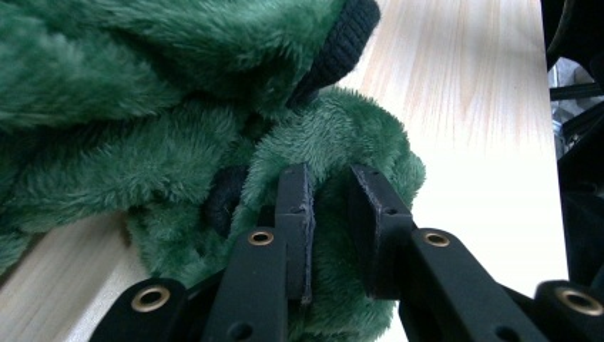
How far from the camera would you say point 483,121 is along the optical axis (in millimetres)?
194

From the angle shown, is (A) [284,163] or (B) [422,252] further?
(A) [284,163]

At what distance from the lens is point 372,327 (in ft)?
0.286

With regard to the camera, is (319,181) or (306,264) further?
(319,181)

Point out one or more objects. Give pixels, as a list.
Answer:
- black ribbed cuff (342,43)
- fleece (144,158)

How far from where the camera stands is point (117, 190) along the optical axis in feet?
0.322

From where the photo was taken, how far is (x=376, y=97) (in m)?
0.181

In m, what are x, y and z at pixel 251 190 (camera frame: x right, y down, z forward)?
(-0.016, 0.006, 0.098)

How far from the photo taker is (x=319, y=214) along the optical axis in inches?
3.85

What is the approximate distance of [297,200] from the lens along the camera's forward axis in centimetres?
8.1

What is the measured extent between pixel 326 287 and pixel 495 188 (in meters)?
0.134

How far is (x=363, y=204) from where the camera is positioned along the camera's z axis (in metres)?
0.085

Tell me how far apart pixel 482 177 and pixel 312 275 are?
13.3cm

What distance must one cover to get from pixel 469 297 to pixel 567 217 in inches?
12.86

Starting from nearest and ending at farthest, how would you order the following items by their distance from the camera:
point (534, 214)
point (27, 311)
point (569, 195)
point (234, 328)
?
point (234, 328) < point (27, 311) < point (534, 214) < point (569, 195)

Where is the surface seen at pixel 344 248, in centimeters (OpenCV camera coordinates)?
(1.2, 2.3, 9.2)

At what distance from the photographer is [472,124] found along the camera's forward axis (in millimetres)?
191
